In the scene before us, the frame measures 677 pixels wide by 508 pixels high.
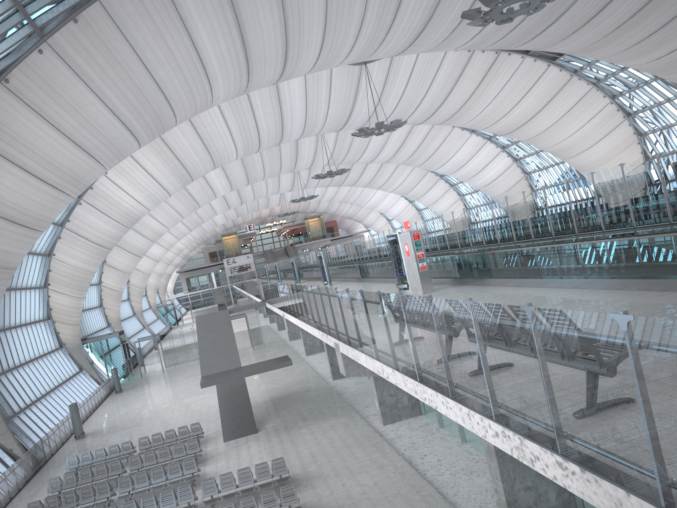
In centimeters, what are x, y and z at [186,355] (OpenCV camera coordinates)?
(-1277, 850, 4913)

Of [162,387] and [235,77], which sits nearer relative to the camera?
[235,77]

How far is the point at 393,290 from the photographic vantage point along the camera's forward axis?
1994cm

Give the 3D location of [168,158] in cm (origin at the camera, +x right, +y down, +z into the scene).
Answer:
(-1203, -678, 4158)

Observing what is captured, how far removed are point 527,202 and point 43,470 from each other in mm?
23686

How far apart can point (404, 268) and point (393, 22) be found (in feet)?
51.9

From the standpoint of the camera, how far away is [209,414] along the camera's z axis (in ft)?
97.9

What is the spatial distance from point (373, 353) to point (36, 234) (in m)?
23.7

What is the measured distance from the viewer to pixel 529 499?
40.6ft

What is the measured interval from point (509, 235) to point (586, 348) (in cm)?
1382

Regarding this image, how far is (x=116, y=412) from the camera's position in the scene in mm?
35863

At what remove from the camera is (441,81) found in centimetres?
4517

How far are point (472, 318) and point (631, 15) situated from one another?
33.0 m

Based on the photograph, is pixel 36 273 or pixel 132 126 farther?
pixel 36 273

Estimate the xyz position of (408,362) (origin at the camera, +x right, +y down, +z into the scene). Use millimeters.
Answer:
(854, 1311, 7111)

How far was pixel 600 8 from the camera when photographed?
30777mm

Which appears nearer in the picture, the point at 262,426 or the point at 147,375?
the point at 262,426

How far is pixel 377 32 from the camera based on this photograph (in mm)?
29386

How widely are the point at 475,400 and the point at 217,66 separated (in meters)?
24.1

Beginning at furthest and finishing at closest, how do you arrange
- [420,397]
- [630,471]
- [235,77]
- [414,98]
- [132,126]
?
[414,98]
[235,77]
[132,126]
[420,397]
[630,471]

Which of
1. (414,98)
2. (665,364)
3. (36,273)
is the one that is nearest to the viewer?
(665,364)

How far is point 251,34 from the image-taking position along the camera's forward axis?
25457mm

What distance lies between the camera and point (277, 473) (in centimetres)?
1777
